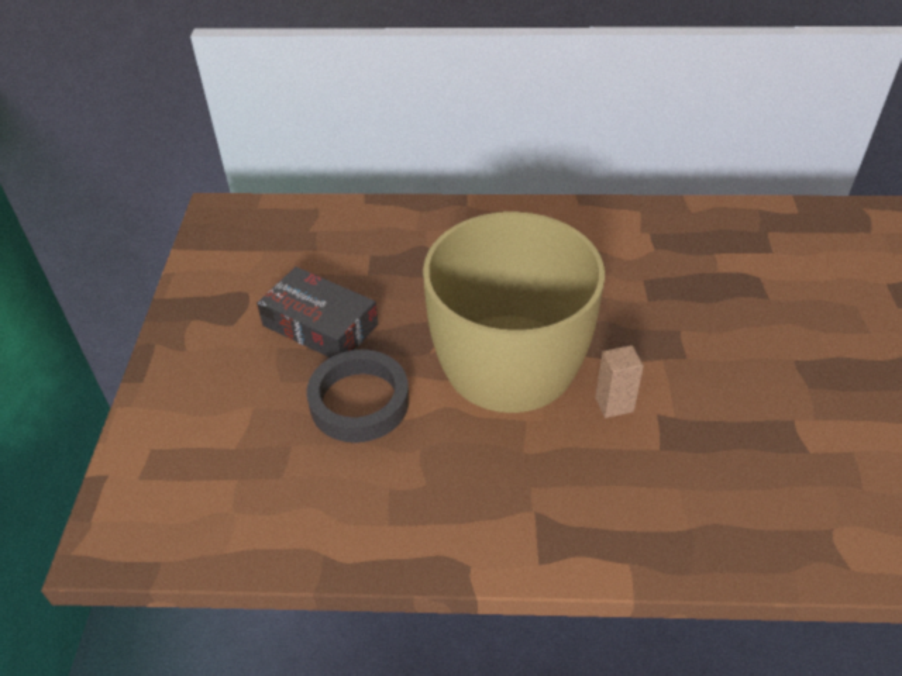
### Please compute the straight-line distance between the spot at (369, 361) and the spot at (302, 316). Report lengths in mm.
91

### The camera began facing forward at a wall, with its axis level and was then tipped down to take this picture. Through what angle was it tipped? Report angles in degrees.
47

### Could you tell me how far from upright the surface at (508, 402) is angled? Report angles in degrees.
14

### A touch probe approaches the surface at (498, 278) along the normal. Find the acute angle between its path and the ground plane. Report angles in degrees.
9

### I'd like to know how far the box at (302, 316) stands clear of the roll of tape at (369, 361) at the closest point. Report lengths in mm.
6

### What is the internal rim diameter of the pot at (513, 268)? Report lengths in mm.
161

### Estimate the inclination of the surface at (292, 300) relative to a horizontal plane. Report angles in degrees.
0

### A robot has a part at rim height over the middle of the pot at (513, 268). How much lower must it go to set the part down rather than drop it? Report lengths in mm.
129

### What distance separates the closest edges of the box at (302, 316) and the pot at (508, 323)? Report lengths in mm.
73

